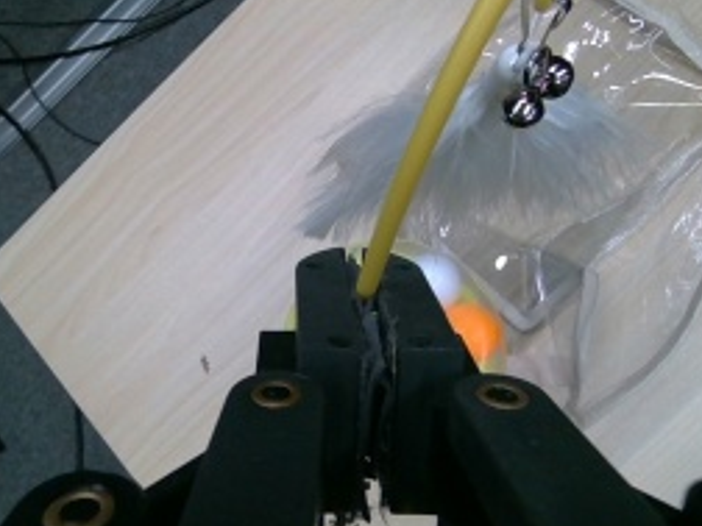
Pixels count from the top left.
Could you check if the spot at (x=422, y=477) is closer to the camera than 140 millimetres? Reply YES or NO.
YES
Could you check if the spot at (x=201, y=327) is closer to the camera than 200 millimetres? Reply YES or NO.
NO
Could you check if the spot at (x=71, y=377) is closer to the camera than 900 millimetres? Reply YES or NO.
YES
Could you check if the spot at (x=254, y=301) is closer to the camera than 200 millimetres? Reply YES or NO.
NO
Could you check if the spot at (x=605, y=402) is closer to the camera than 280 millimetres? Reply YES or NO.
NO
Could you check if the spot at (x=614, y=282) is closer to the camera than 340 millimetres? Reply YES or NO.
NO
